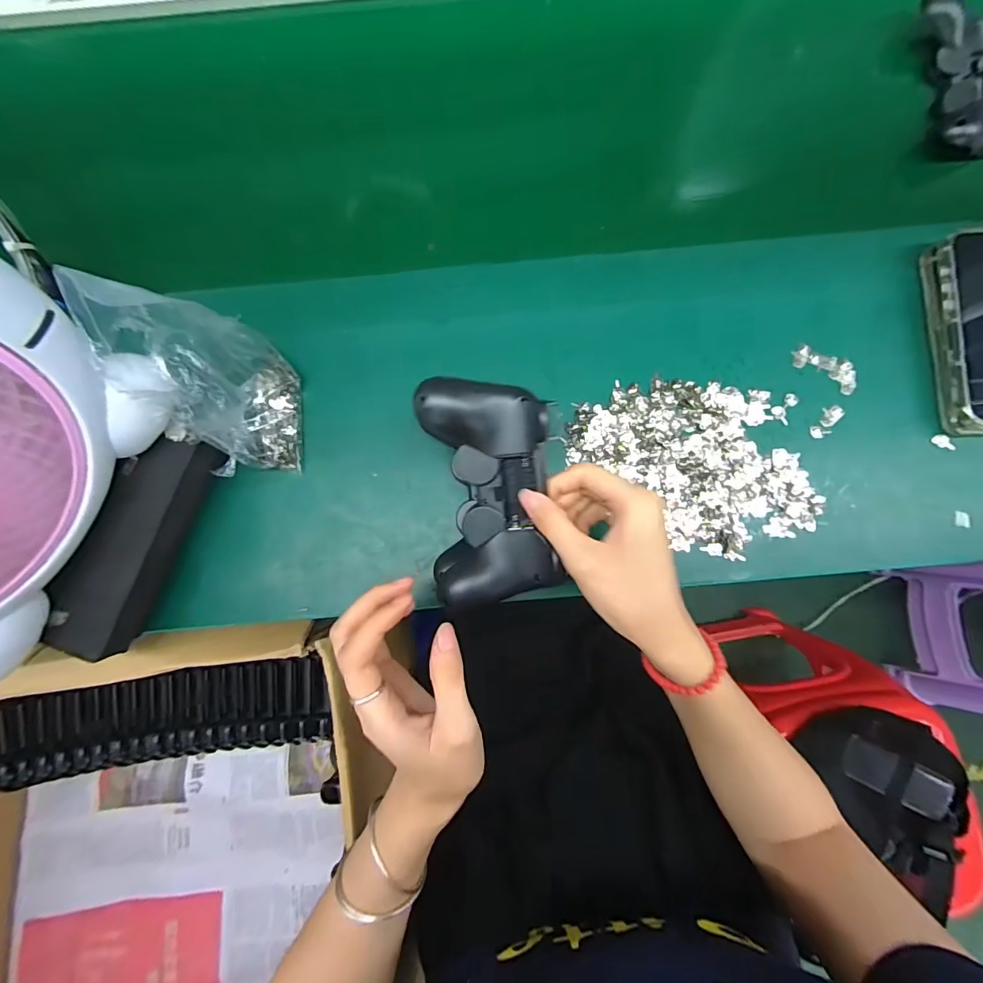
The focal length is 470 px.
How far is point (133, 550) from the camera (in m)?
0.321
